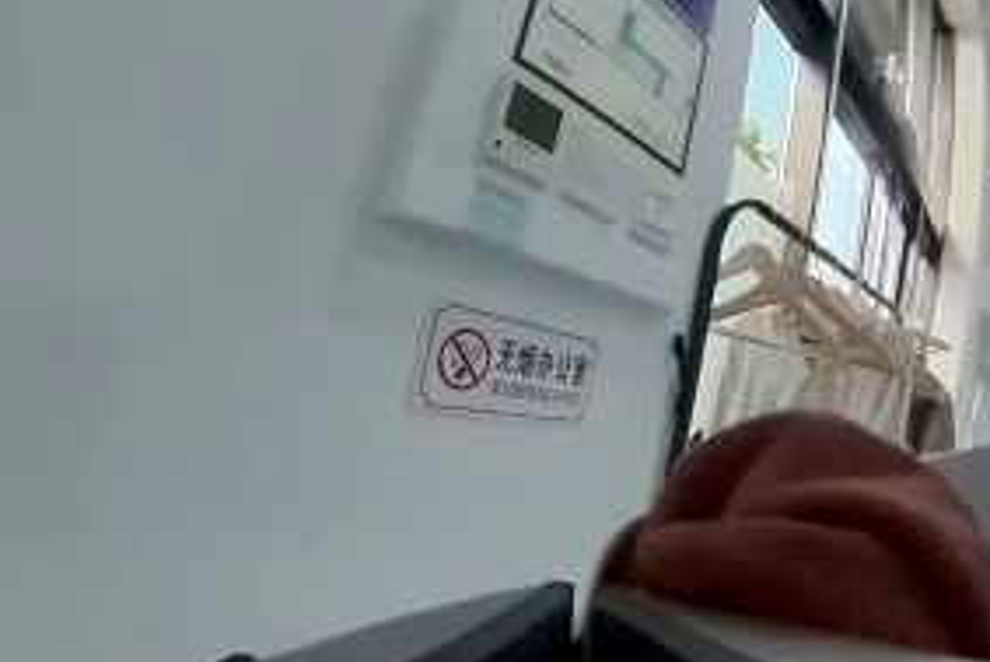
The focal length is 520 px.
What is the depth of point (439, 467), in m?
0.55
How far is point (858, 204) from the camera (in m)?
2.08
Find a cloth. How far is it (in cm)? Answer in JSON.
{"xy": [907, 551], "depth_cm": 8.9}
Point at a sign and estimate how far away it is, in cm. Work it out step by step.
Pixel: (488, 366)
Opposite edges: (495, 416), (518, 324)
Size in pixels = √((518 − 495)² + (416 − 324)²) = 95 px
True size ≈ 10.8 cm
Depth = focal length × true size / size in pixels = 520 × 10.8 / 95 = 59.1 cm
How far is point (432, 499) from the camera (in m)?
0.54
